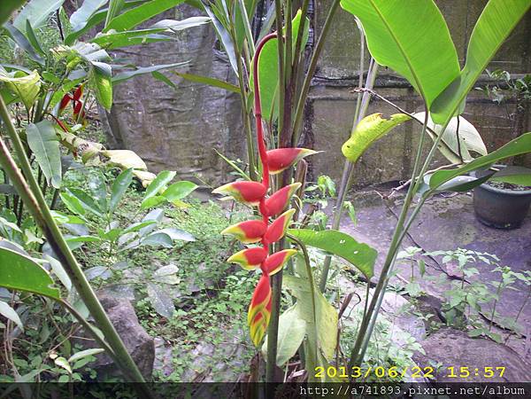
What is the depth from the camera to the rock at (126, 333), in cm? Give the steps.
Edge pixels: (114, 291), (114, 378)
Real span across the view ≈ 20.5 cm
Apparent span = 378 - 291 = 87 px
Focal length ≈ 410 px
Distance = focal length × real span / apparent span = 410 × 20.5 / 87 = 96.6 cm
